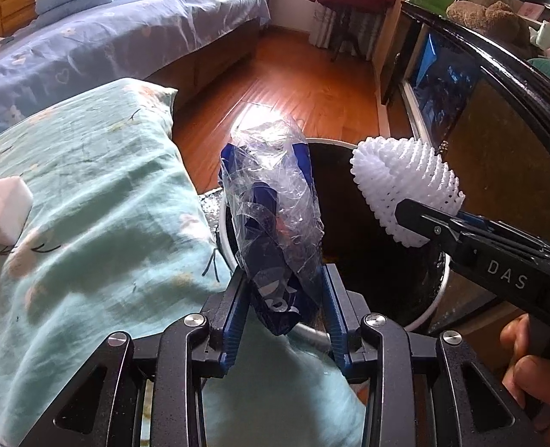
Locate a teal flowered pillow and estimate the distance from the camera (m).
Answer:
(83, 224), 0.147 m

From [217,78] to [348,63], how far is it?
43.38 inches

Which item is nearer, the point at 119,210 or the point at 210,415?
the point at 210,415

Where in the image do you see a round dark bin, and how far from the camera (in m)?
[436, 293], 0.173 m

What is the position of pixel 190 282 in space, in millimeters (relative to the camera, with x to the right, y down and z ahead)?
(-45, 32, 134)

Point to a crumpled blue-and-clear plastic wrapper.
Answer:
(273, 202)

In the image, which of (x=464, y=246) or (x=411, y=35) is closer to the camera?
(x=464, y=246)

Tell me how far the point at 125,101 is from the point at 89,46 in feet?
1.36

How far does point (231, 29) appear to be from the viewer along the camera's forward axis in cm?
100.0

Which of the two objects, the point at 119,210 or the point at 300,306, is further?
the point at 119,210

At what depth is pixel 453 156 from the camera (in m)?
0.40

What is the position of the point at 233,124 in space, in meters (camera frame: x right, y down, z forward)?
(-0.175, -0.410, 1.029)

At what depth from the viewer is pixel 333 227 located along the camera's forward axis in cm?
31.9

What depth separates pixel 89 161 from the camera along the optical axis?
0.18 m

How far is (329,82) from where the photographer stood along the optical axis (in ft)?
4.66

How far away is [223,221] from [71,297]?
0.12m

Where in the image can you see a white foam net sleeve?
(398, 177)

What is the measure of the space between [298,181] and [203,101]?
1.18m

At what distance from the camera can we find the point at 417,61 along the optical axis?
29.15 inches

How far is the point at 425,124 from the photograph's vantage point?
644 millimetres

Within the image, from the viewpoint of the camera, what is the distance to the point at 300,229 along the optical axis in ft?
0.35
